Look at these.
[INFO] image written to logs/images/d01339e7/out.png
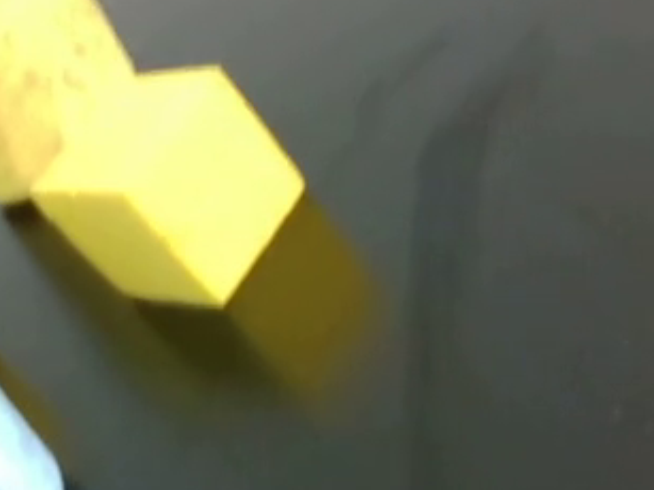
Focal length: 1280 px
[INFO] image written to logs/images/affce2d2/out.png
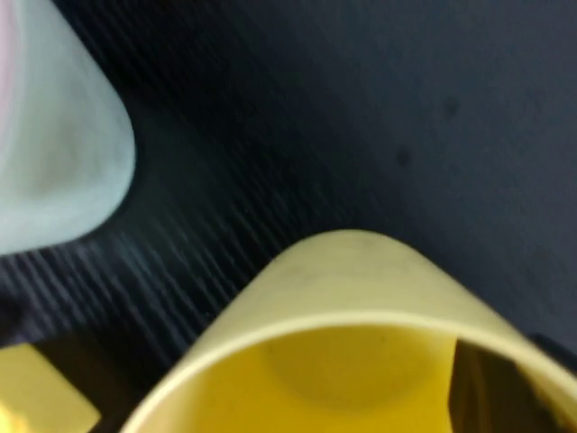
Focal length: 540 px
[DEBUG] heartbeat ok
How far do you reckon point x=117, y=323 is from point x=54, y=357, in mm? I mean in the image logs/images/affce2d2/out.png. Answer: 25 millimeters
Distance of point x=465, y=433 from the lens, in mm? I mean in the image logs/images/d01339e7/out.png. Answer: 200 millimeters
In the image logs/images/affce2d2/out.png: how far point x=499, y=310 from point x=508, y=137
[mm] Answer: 62 millimeters
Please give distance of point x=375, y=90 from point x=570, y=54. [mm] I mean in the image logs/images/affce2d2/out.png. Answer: 71 millimeters
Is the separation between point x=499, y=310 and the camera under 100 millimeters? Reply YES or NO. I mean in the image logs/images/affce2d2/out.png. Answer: NO
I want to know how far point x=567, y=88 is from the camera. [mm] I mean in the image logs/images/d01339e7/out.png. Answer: 247 millimeters
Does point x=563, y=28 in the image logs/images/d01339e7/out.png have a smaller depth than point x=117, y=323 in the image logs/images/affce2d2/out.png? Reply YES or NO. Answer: NO
